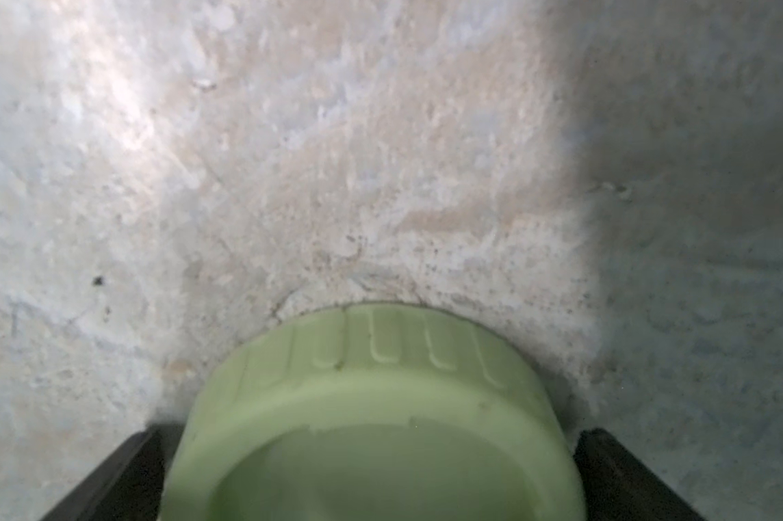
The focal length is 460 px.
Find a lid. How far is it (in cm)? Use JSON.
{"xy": [372, 479], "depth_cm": 8.7}
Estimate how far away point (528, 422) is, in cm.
7.1
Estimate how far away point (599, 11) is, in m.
0.071
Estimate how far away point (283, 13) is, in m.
0.070
